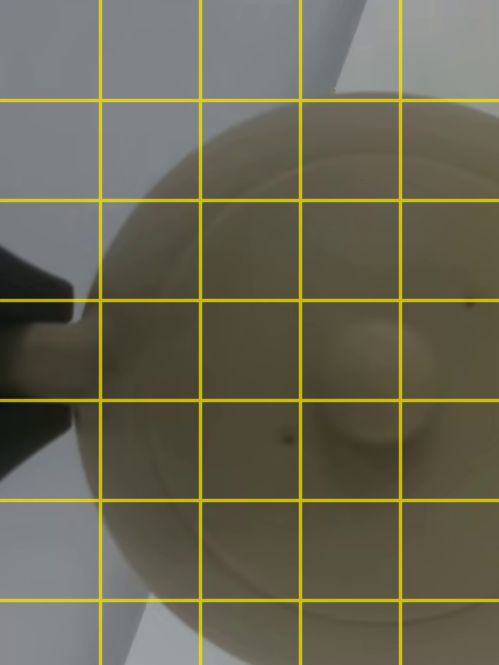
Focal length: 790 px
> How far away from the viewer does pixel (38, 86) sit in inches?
16.5
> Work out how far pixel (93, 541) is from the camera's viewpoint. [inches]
17.8
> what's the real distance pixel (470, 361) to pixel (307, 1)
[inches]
14.9
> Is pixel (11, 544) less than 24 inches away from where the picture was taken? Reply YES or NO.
YES.
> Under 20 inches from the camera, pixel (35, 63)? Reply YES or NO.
YES.
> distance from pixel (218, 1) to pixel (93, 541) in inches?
12.0
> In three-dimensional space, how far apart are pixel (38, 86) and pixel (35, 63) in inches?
0.5
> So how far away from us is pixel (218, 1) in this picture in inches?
17.0
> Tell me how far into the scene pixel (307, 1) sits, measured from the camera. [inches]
17.3
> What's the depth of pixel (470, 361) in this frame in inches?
4.2
